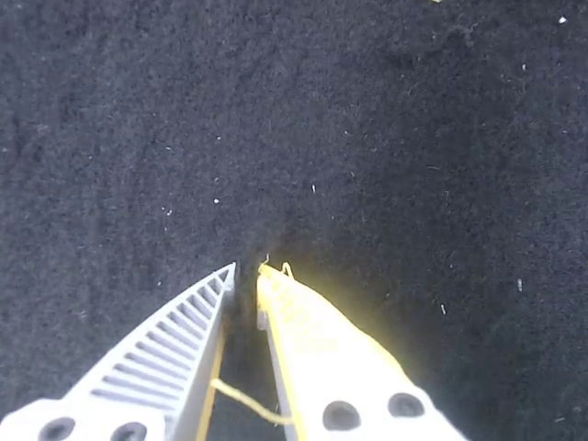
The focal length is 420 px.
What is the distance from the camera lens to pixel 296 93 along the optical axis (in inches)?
5.57

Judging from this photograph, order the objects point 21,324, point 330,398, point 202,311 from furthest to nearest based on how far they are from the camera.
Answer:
point 21,324, point 202,311, point 330,398

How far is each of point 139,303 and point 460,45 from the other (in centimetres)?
14.0

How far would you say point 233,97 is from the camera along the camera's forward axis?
14.0cm

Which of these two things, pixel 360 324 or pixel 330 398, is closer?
pixel 330 398

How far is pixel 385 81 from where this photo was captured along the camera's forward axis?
0.472 feet

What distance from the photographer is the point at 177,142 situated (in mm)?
138

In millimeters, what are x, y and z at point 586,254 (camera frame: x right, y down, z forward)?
(105, 14, 144)

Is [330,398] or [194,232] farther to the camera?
[194,232]

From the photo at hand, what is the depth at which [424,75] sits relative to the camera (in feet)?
0.476

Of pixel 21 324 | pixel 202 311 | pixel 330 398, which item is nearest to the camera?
pixel 330 398

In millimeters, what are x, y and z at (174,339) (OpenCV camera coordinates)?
(-25, 28, 94)

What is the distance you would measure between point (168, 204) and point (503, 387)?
4.96 inches

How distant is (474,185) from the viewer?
5.64 inches

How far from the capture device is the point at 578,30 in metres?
0.150

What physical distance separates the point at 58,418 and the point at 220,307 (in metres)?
0.046

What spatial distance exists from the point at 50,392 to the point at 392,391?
0.109 metres

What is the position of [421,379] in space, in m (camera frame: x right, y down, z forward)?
(0.045, 0.054, 0.137)

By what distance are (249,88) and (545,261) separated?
116 mm

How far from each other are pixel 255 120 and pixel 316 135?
21 millimetres

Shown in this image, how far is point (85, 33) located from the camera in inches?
5.45

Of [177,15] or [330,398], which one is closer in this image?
[330,398]

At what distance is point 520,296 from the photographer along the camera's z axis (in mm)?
142
